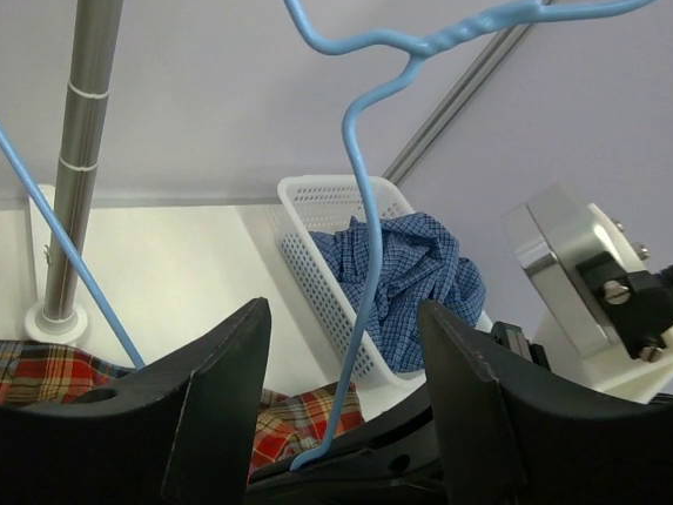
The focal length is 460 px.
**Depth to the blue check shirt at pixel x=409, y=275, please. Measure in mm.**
about 659 millimeters

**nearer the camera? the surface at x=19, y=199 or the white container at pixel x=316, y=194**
the surface at x=19, y=199

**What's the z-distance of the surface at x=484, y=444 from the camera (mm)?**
about 85 millimeters

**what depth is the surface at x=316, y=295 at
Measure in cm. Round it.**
about 66 centimeters

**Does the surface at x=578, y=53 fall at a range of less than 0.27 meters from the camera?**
no

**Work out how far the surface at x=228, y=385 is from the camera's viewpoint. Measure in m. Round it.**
about 0.10 meters

